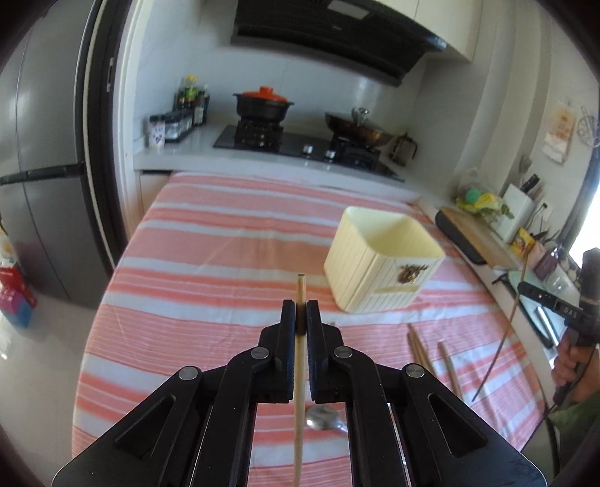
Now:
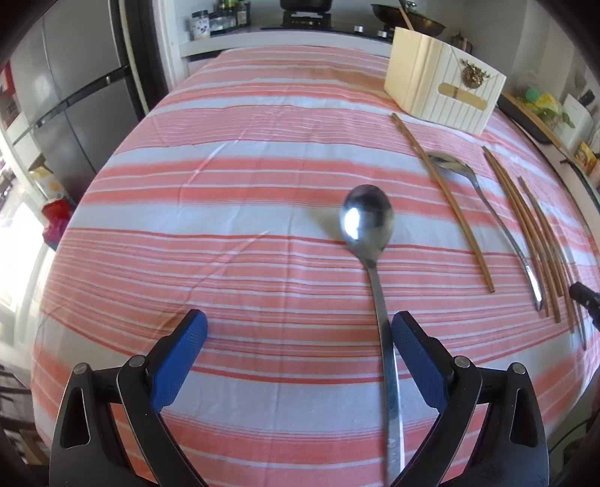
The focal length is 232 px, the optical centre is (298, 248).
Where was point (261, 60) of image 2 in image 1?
[209, 211]
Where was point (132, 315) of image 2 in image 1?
out of view
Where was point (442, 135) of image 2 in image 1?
[369, 336]
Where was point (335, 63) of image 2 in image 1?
[280, 221]
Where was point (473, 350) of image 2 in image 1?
out of view
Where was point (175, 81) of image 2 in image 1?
[127, 197]
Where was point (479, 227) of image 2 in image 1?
hidden
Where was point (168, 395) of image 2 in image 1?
on the gripper
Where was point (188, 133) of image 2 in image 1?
[156, 358]
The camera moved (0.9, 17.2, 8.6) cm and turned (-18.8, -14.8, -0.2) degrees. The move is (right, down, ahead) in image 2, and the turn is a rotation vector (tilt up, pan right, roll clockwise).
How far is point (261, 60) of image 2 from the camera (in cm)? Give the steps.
Match in image 1: (209, 211)
Lens distortion: too large to triangulate
Depth ≈ 37.6 cm
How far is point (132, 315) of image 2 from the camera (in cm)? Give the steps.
Match in image 1: out of view, so can't triangulate
Depth ≈ 10.7 cm
